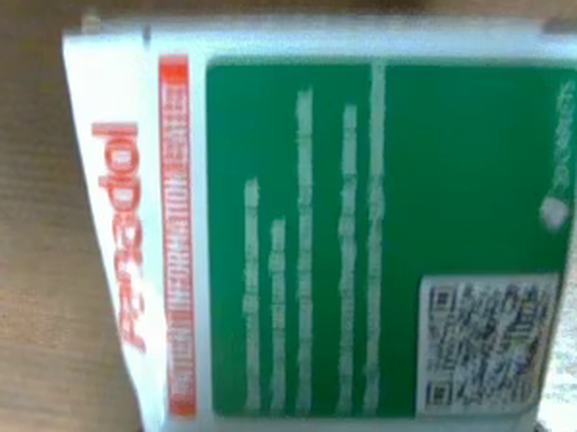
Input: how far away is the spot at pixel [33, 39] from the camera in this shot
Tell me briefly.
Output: Roughly 10.7 centimeters.
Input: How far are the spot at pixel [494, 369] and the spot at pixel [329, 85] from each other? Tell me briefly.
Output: Straight line: 3.2 centimeters.
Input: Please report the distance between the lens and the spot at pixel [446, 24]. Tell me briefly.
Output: Estimated at 10.0 centimeters.
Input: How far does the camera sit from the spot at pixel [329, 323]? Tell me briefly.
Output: 6.1 centimeters.
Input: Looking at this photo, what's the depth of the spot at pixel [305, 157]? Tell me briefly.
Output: Looks like 5.7 centimeters.
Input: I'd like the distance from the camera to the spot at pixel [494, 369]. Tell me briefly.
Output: I'd estimate 6.2 centimeters.
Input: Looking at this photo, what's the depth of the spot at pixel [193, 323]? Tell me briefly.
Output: 6.3 centimeters or so.
